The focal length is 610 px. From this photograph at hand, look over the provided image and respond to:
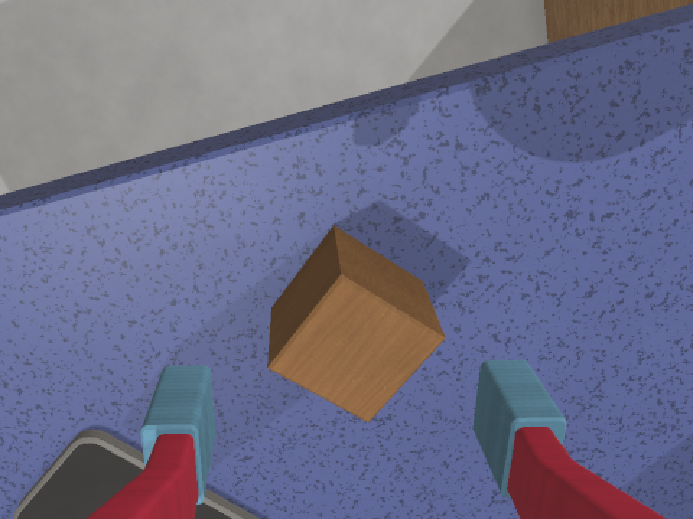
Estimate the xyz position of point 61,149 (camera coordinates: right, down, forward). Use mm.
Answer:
(-515, -200, 1078)

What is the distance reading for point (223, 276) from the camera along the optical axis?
0.787ft

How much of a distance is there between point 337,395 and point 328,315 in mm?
33

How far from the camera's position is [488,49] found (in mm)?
1065

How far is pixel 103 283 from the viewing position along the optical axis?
0.778 ft

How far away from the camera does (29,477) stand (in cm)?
27.7

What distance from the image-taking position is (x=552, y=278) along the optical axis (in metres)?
0.25

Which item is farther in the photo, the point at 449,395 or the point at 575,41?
the point at 449,395

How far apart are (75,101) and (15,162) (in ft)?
0.55

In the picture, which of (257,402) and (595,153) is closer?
(595,153)

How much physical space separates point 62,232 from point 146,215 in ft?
0.11

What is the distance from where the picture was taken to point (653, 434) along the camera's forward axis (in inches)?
11.49

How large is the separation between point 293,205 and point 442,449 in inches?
5.45

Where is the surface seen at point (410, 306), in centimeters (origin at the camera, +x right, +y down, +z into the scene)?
(2.2, 1.6, 21.3)

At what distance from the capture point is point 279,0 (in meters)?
1.00

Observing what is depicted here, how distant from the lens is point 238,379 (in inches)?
10.31
